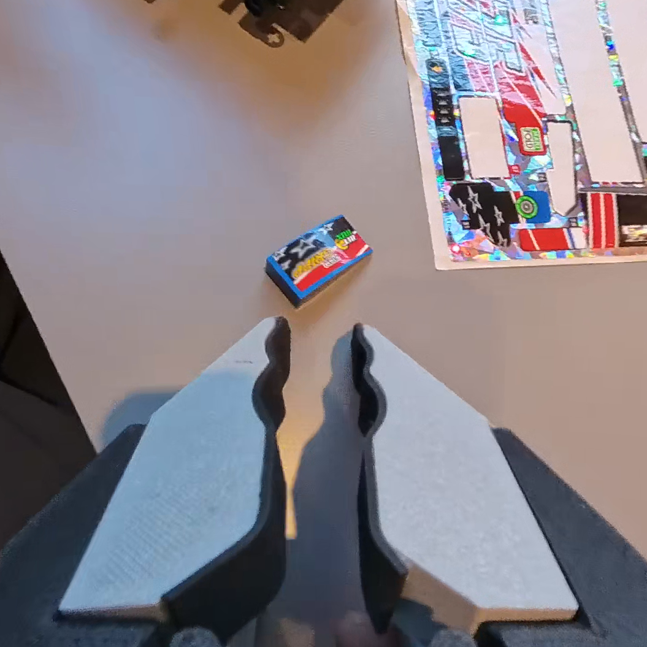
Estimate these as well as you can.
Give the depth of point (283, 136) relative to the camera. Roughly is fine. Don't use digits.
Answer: seventeen centimetres
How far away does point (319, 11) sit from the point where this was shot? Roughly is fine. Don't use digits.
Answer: nineteen centimetres
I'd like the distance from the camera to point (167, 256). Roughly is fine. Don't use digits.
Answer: sixteen centimetres
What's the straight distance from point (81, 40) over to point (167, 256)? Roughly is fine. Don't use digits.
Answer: eight centimetres
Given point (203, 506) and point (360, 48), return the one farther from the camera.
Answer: point (360, 48)
